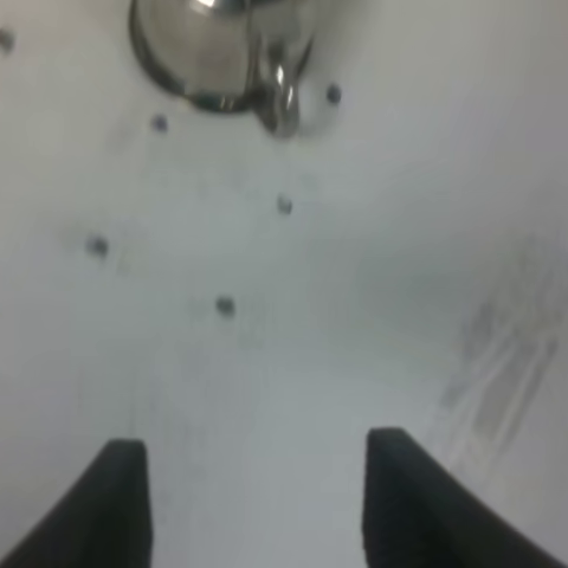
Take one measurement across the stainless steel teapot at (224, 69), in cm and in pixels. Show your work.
Physical size ~ 8.4 cm
Edge pixels: (143, 69), (303, 69)
Size in the image = 303 - 143 = 160 px
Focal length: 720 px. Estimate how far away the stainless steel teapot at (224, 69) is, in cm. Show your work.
Distance = focal length * physical size / size in the image = 720 * 8.4 / 160 = 37.8 cm
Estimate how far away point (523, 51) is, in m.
0.401
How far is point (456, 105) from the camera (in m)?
0.392
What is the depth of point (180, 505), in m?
0.347
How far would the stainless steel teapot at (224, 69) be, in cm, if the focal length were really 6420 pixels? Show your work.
Distance = focal length * physical size / size in the image = 6420 * 8.4 / 160 = 337.1 cm
